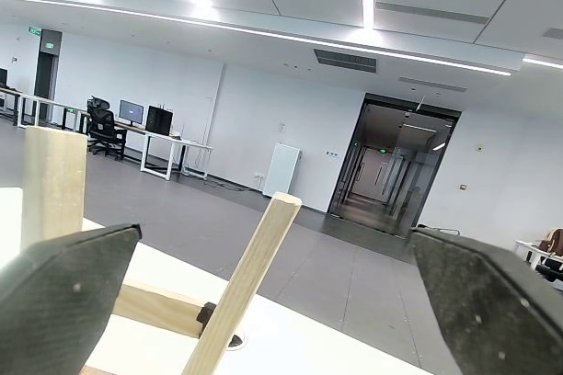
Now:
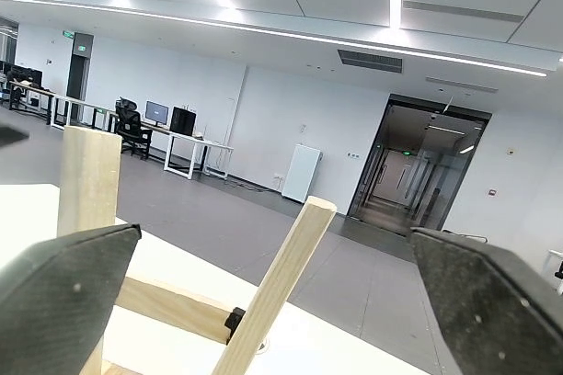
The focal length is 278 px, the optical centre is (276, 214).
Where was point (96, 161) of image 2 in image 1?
[60, 161]
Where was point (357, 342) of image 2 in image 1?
[333, 333]
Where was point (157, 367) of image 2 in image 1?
[133, 367]
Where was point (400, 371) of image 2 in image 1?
[374, 359]
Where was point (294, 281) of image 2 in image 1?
[262, 274]
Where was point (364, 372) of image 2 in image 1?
[340, 362]
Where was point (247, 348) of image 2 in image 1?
[218, 342]
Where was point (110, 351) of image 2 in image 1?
hidden
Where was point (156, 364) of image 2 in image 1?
[132, 365]
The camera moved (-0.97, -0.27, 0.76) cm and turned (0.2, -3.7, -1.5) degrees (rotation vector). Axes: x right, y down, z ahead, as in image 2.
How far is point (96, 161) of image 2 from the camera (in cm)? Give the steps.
Match in image 1: (60, 161)
Lens distortion: small
Without the rotation = (60, 161) rotated by (-0.2, 3.7, 1.5) degrees = (89, 159)
Disparity in x = 89 - 96 = -7 px, too small to triangulate
Depth by eye ≈ 18.9 cm
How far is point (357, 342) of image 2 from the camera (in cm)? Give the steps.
Match in image 1: (333, 333)
Lens distortion: small
Without the rotation = (333, 333) rotated by (-0.2, 3.7, 1.5) degrees = (349, 338)
Disparity in x = 349 - 357 = -8 px, too small to triangulate
Depth by eye ≈ 44.2 cm
